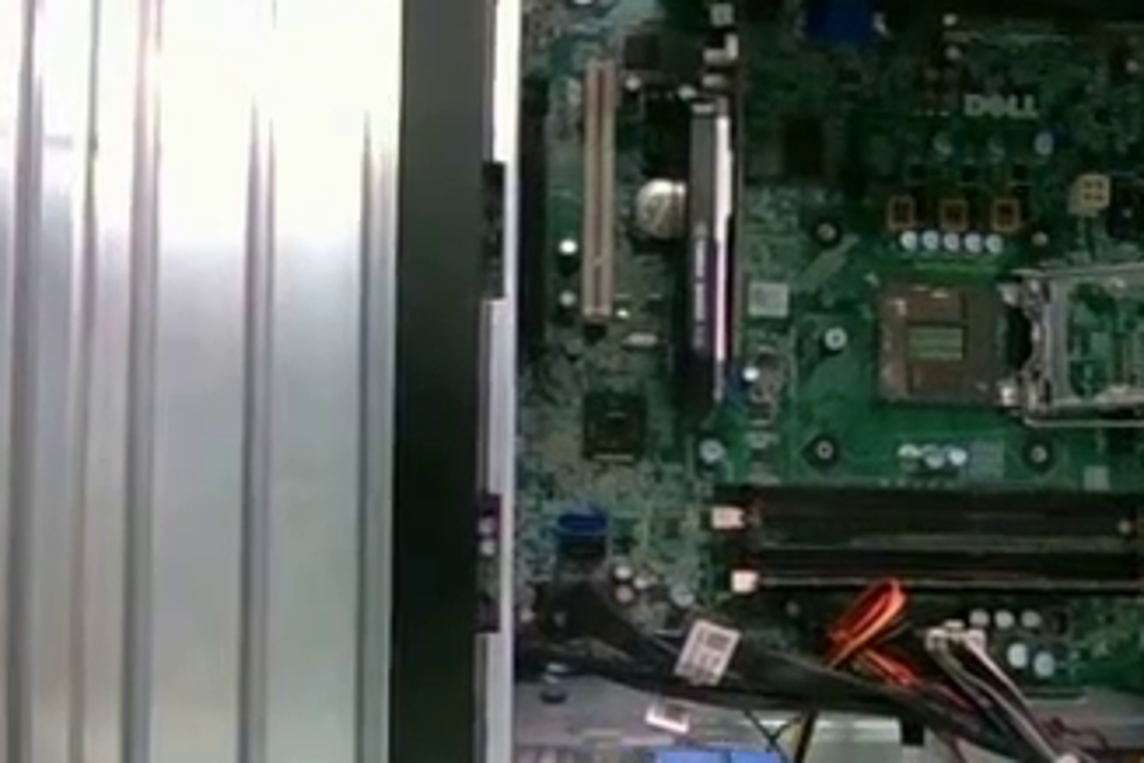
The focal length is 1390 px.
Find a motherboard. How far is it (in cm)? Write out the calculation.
Pixel: (872, 320)
Edge pixels: (828, 625), (892, 41)
Size in pixels = √((892 - 828)² + (625 - 41)²) = 587 px
True size ≈ 20.2 cm
Distance from the camera = focal length · true size / size in pixels = 1390 · 20.2 / 587 = 47.8 cm
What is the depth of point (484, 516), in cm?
31.2
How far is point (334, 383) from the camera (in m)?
0.477
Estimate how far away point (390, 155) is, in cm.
48.0
